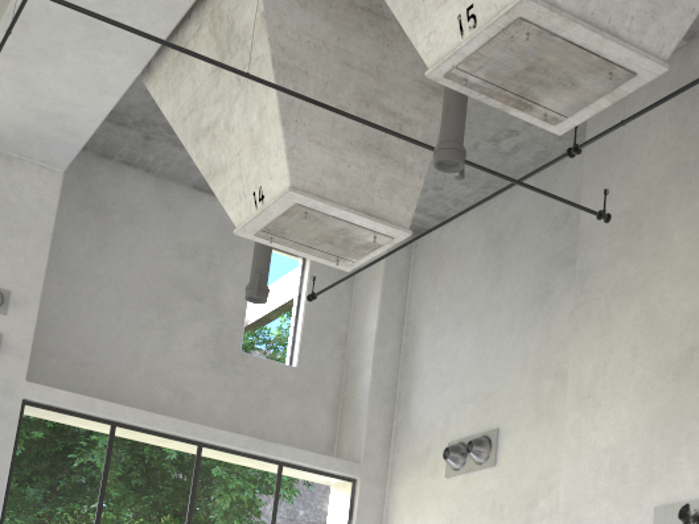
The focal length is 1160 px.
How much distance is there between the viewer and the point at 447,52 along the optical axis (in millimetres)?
8118

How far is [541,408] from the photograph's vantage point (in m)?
13.0

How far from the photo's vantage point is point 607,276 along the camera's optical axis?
1203 centimetres

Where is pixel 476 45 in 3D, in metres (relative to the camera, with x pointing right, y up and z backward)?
(0.82, 1.37, -7.89)

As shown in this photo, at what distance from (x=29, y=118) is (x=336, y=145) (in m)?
4.80

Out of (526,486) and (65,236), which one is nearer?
(526,486)

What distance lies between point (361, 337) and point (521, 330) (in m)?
3.21

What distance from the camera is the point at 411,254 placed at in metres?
16.8

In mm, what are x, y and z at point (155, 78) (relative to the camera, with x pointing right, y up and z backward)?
(-1968, 1820, -12249)

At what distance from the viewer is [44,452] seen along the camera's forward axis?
31.6m

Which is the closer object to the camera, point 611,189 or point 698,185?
point 698,185

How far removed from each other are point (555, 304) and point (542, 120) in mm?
5119

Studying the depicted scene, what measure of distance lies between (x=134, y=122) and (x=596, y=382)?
21.9 feet

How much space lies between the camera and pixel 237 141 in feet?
34.9

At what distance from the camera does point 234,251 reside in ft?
53.5

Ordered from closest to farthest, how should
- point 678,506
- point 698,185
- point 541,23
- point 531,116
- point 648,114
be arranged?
point 541,23 → point 531,116 → point 678,506 → point 698,185 → point 648,114

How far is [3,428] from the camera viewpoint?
518 inches

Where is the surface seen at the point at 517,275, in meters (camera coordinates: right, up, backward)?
(2.04, -0.17, -14.31)

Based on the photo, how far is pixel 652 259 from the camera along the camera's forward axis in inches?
453

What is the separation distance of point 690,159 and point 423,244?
565cm

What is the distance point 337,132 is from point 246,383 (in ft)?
20.8

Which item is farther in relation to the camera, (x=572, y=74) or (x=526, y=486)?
(x=526, y=486)

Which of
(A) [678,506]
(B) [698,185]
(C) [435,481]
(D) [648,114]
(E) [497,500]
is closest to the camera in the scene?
(A) [678,506]
